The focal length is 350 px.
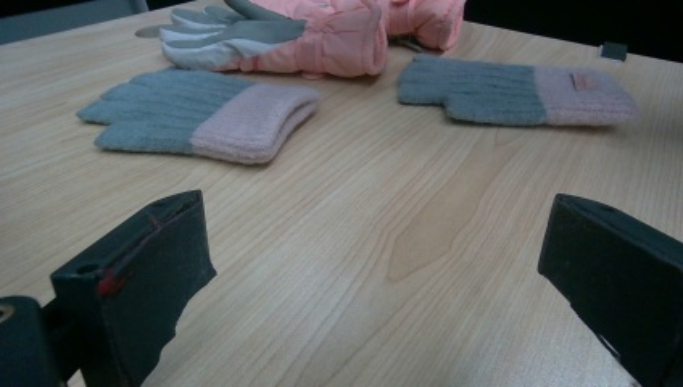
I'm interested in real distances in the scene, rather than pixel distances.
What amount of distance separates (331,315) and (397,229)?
55mm

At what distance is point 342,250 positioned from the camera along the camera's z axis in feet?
0.526

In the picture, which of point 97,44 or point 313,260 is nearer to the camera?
point 313,260

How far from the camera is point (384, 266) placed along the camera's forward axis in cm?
15.4

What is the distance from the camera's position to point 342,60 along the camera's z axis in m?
0.270

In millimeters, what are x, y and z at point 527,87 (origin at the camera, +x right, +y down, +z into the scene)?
(138, -79, 257)

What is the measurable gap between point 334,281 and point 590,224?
98mm

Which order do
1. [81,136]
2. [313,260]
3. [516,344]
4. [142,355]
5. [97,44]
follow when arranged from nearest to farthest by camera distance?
[142,355] < [516,344] < [313,260] < [81,136] < [97,44]

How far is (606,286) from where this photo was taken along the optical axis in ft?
0.227

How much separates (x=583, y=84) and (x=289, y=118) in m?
0.211

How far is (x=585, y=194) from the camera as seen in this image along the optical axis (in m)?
0.190

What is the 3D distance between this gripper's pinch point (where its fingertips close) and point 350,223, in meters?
0.061

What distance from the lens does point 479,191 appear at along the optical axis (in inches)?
7.55

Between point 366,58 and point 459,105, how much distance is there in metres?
0.078

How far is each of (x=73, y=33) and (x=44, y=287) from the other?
0.379 meters

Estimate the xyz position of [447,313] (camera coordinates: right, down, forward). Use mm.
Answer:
(41, 47, 137)

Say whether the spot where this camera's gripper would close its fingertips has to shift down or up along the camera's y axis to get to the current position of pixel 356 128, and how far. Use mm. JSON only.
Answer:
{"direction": "up", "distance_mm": 52}

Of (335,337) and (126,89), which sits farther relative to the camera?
(126,89)

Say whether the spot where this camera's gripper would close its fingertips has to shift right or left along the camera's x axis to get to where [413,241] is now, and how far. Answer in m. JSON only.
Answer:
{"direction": "right", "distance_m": 0.024}

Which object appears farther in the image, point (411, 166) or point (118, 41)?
point (118, 41)

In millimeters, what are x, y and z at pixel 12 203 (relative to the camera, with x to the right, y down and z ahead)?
(-173, 5, 183)

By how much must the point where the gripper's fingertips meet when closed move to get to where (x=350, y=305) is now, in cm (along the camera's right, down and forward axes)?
(-0.6, 3.7, 2.6)

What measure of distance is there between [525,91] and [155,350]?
27.4cm

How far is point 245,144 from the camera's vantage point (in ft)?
0.668

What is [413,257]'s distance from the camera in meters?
0.158

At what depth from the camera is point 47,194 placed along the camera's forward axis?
0.618 ft

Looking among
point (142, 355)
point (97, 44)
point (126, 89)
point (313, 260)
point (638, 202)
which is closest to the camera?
point (142, 355)
